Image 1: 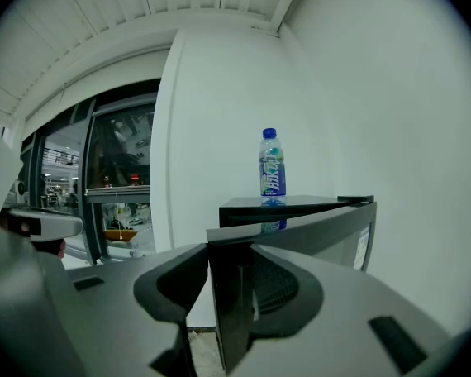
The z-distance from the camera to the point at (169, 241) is 58.4 cm.
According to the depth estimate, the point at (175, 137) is 61.1 cm from the camera.
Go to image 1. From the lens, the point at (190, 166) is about 62.1 cm away.
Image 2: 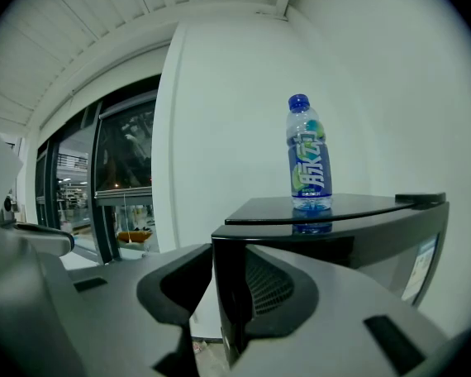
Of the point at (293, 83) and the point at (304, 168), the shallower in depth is the point at (304, 168).
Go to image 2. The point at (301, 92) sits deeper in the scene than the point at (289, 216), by 37.0 cm.
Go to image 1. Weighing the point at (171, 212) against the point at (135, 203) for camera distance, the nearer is the point at (171, 212).
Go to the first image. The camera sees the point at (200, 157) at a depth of 62.8 cm.
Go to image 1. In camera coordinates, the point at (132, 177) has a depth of 84.1 cm.
